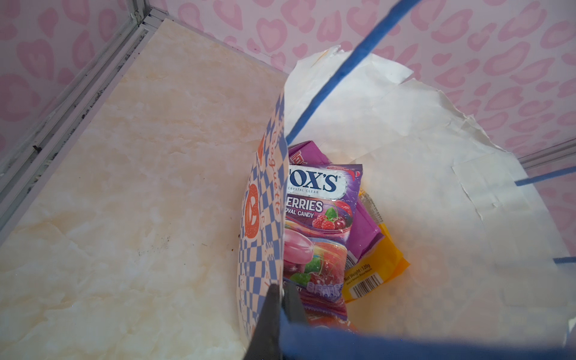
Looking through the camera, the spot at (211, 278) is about 30.4 cm away.
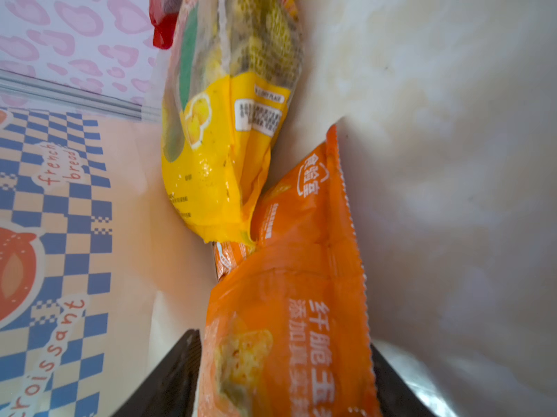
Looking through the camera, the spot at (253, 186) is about 12.2 cm away.
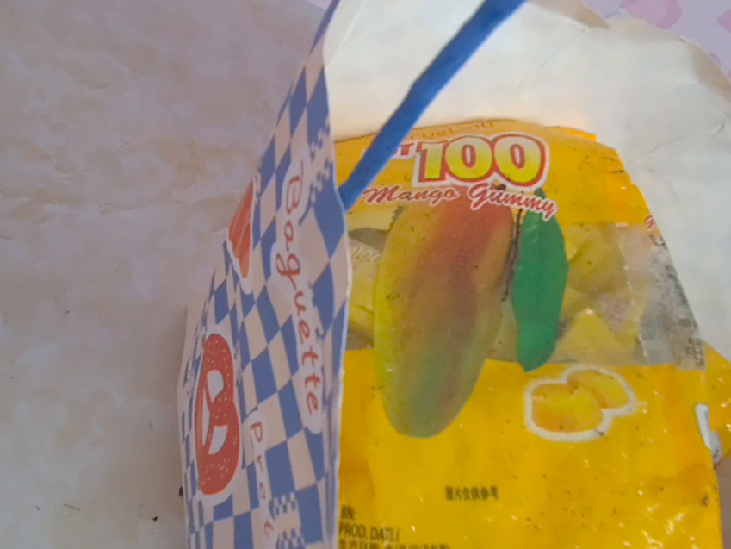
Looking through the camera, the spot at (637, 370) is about 17.8 cm away.
